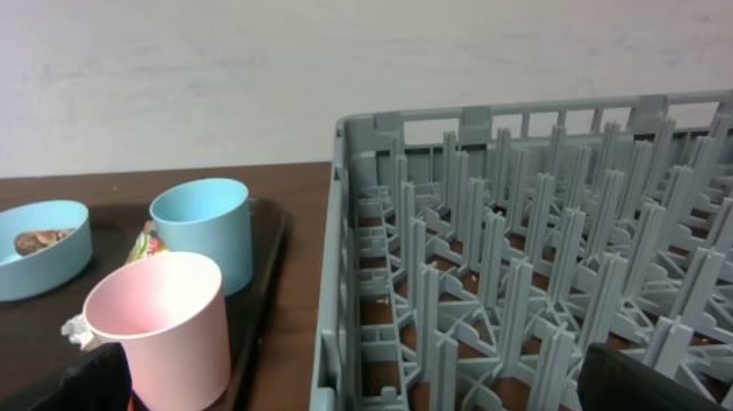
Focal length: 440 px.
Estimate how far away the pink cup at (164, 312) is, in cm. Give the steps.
Real span ≈ 9.9 cm
Edge pixels: (131, 264), (220, 393)
Span in pixels = sqrt((220 - 131)^2 + (393 - 264)^2) = 157 px
Distance = focal length * real span / span in pixels = 440 * 9.9 / 157 = 27.7 cm
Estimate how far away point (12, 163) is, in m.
0.649
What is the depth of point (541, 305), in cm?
32.7
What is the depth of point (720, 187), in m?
0.464
